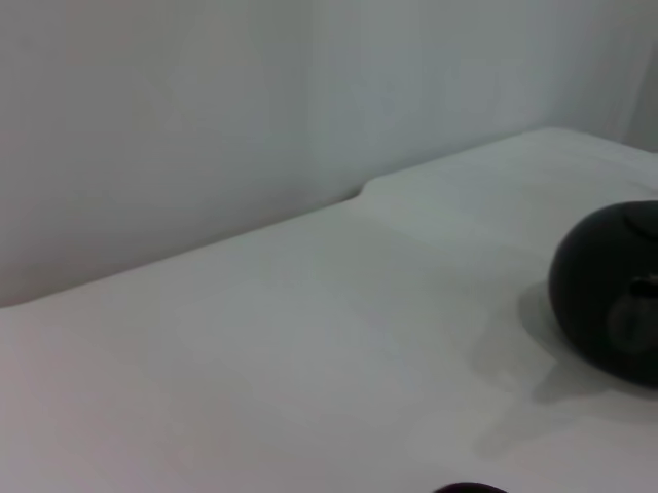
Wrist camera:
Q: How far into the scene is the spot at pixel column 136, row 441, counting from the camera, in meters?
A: That's 0.309 m.
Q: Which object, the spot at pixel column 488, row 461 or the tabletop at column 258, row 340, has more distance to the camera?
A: The tabletop at column 258, row 340, by depth.
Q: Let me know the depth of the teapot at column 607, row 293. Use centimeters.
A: Roughly 35.2 cm from the viewpoint.
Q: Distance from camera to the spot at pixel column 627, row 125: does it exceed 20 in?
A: yes
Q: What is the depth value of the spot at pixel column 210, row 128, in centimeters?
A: 48.4 cm.
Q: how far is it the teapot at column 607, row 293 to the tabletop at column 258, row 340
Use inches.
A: Estimated: 8.0 in.
